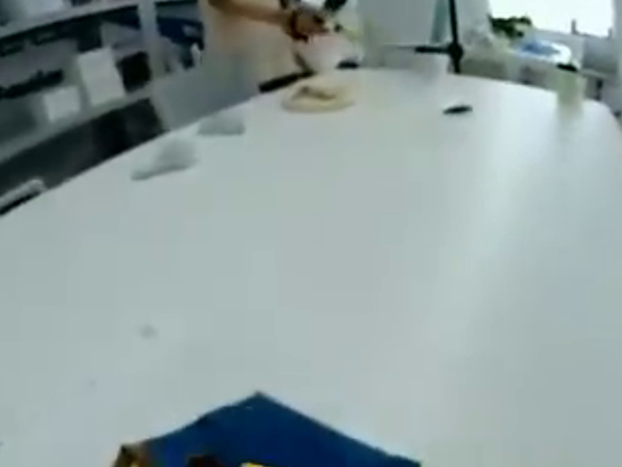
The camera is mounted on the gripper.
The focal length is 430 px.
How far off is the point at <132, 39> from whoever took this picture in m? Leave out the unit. 2.598
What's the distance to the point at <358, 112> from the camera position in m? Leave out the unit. 1.129
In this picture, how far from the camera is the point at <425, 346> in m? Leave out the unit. 0.386
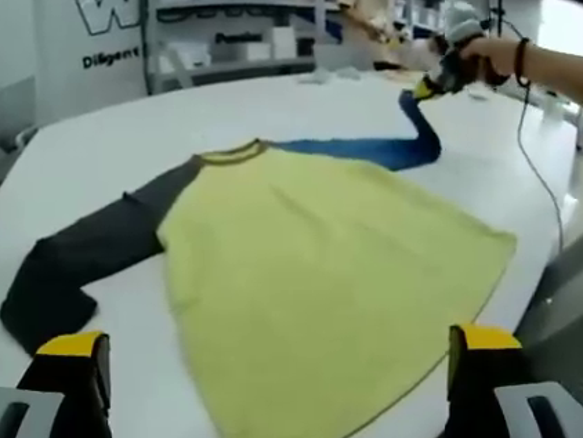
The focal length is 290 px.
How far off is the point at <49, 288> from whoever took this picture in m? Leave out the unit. 0.220
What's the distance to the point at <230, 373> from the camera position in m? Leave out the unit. 0.187
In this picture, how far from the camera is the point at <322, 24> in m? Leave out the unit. 2.257
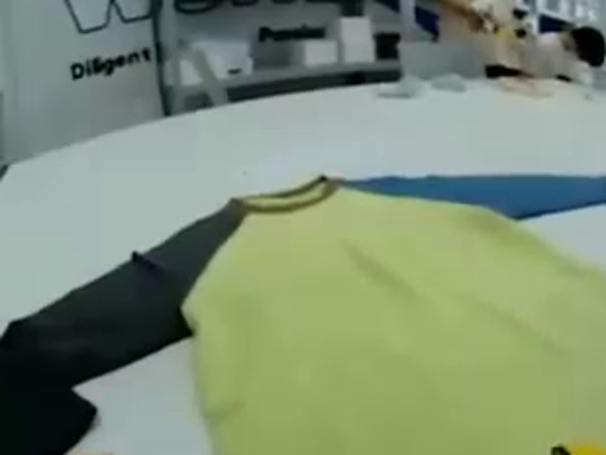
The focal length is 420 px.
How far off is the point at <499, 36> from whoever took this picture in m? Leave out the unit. 1.516
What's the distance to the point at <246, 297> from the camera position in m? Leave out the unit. 0.329
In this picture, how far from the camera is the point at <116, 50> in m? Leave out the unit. 2.271
